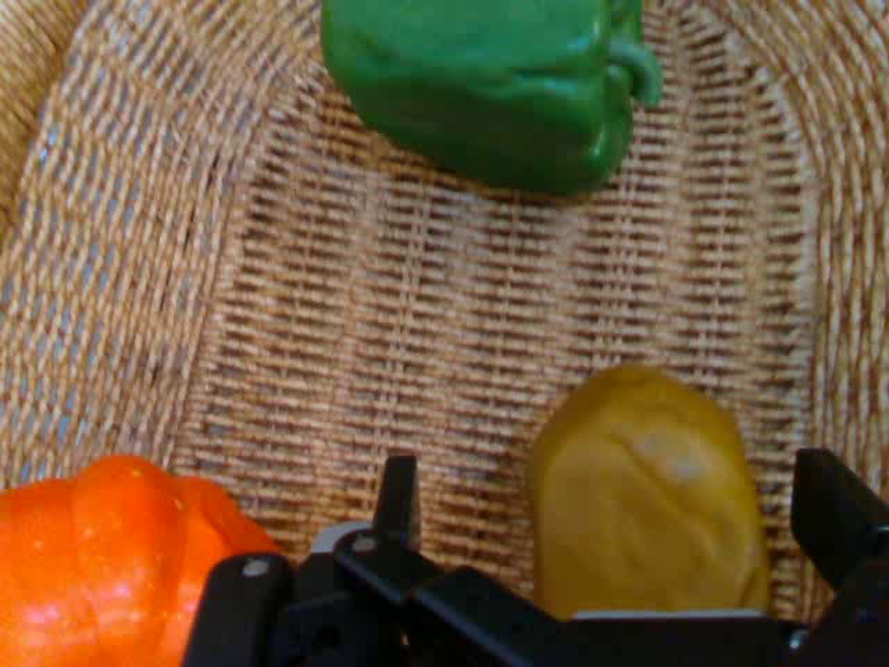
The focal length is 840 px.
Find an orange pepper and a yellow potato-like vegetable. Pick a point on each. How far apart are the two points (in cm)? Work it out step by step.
Orange pepper: at (118, 557), depth: about 16.5 cm
Yellow potato-like vegetable: at (646, 491), depth: about 17.3 cm
Gap across the image: about 10.5 cm
Depth gap = 17.3 - 16.5 = 0.8 cm
Straight-line distance = sqrt(gap across the image^2 + depth gap^2) = sqrt(10.5^2 + 0.8^2) = 10.5 cm
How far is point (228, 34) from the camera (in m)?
0.259
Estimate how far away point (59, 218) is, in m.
0.228
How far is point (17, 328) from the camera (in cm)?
22.2
